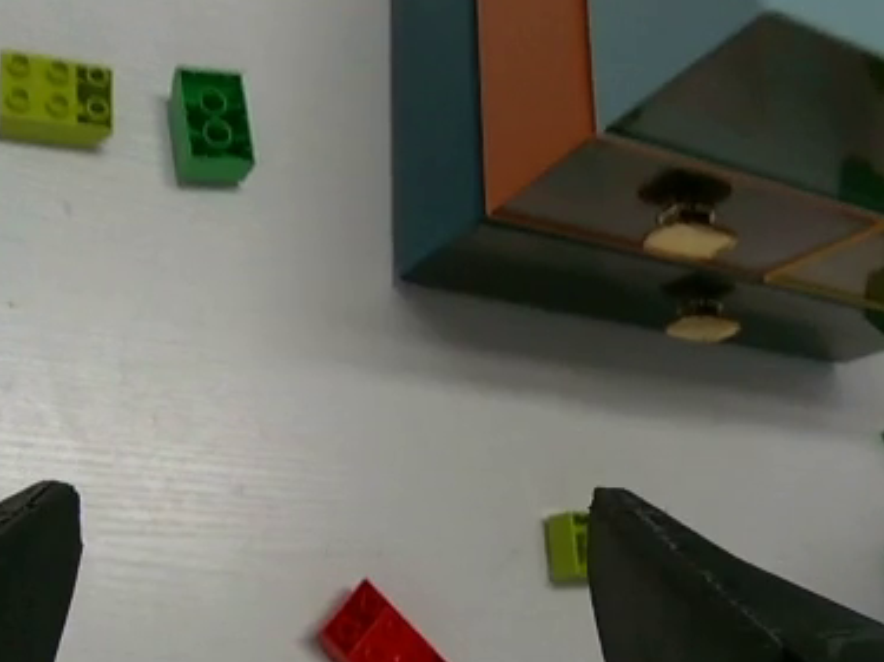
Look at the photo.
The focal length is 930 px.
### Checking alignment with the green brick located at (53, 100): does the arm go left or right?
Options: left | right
left

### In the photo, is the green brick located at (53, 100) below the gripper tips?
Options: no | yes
no

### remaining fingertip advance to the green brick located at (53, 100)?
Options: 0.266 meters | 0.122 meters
0.266 meters

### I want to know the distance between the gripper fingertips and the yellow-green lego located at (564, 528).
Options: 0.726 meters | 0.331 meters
0.331 meters

